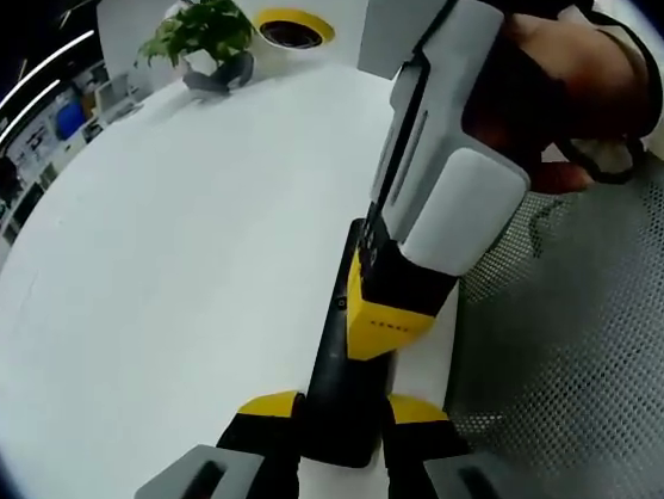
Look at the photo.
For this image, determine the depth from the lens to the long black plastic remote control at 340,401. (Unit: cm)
about 10.3 centimeters
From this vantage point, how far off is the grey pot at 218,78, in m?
about 0.403 meters
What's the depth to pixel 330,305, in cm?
about 14.1 centimeters
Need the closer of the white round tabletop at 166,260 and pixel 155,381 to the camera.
pixel 155,381
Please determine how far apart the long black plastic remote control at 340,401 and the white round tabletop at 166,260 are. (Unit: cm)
about 17.8 centimeters
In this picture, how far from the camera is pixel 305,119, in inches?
about 12.5 inches
